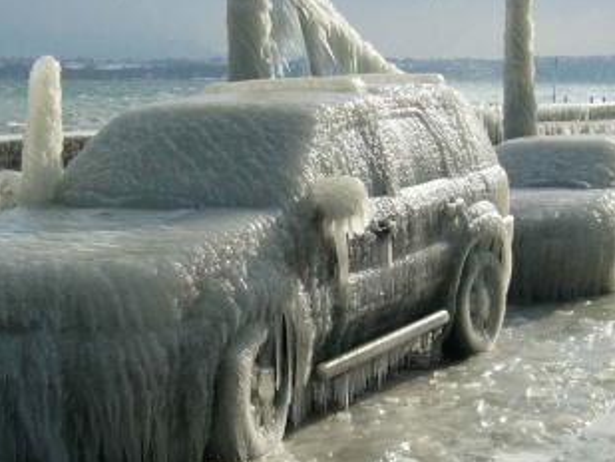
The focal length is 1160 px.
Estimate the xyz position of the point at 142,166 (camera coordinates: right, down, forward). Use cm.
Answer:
(-89, -35, 621)

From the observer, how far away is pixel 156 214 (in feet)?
19.1

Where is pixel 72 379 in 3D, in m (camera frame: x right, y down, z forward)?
(-0.96, 0.60, 4.68)

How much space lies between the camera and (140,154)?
6284 millimetres

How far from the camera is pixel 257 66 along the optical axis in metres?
12.8

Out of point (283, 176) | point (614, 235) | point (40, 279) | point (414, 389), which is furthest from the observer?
point (614, 235)

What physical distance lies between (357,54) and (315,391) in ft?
29.9

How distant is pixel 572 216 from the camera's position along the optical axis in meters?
9.58

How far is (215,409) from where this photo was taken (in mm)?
5033

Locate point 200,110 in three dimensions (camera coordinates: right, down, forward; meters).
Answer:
(-0.59, -0.66, 6.37)

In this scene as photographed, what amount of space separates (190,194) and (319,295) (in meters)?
0.86

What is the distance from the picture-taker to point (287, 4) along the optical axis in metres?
14.1

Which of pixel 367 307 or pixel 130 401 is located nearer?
pixel 130 401

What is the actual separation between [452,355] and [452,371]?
0.32 meters

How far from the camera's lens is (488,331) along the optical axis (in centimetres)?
789

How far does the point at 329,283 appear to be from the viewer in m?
5.79

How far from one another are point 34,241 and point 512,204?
5.34 m

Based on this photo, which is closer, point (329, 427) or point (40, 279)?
point (40, 279)

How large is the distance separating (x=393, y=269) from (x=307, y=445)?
117 cm

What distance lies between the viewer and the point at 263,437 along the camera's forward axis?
17.5 feet

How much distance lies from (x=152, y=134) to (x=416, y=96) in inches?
70.6

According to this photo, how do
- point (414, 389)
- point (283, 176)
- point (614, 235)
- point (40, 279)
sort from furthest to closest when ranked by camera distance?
1. point (614, 235)
2. point (414, 389)
3. point (283, 176)
4. point (40, 279)

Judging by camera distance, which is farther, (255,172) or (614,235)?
(614,235)
